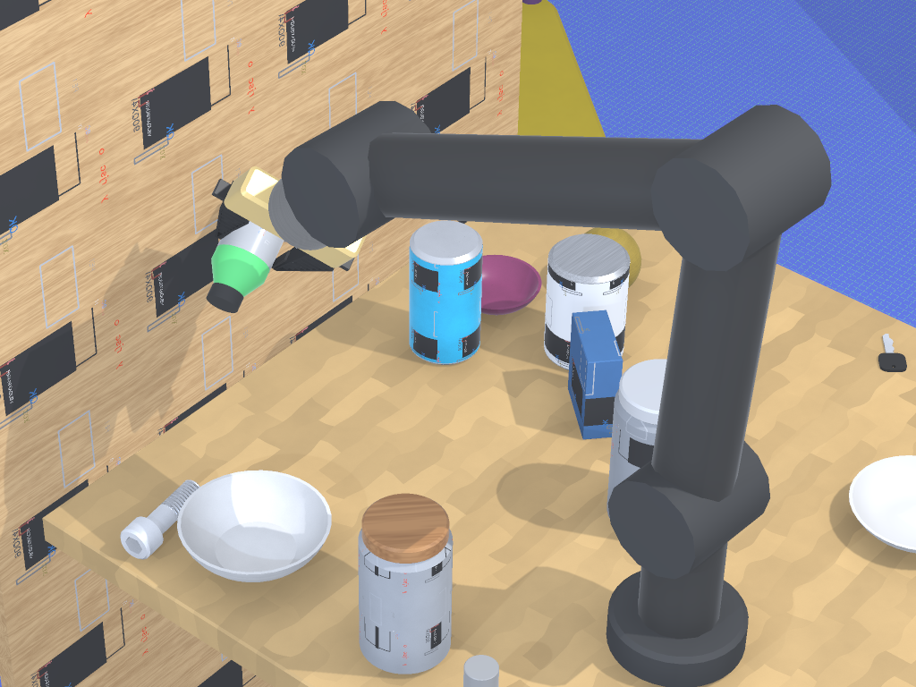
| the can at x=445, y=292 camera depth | 7.3 feet. |
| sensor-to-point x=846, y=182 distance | 11.9 feet. |
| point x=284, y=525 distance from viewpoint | 6.9 feet. |
